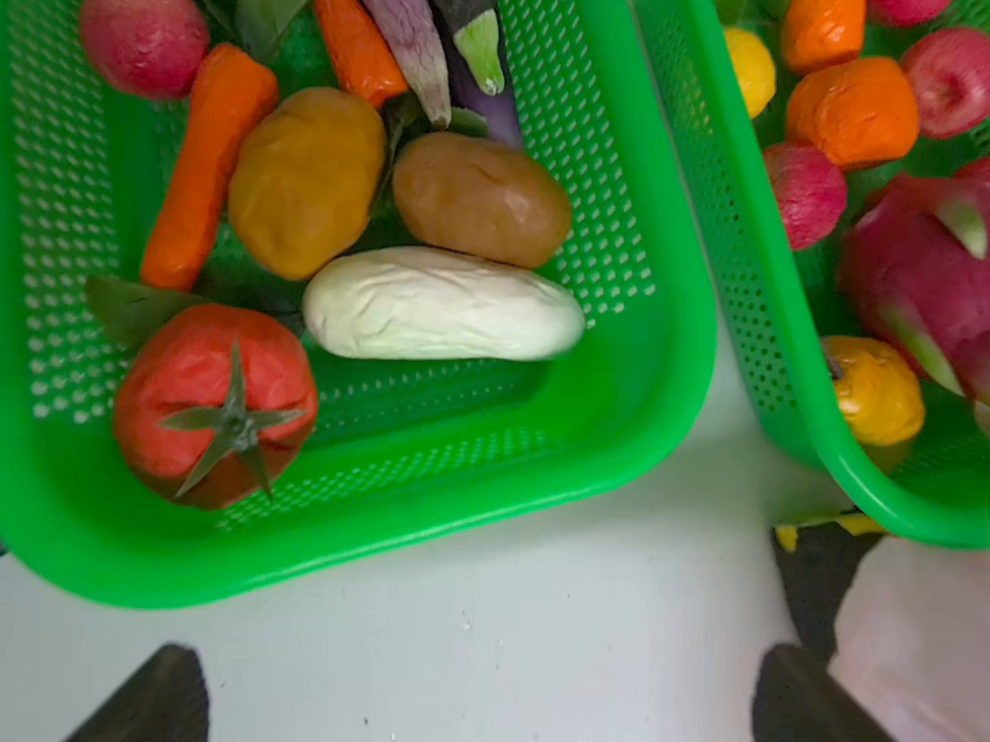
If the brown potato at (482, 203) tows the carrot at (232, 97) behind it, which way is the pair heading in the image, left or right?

right

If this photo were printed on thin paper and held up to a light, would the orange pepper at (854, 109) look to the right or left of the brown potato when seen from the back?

left

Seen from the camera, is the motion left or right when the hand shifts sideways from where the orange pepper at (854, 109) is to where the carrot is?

left

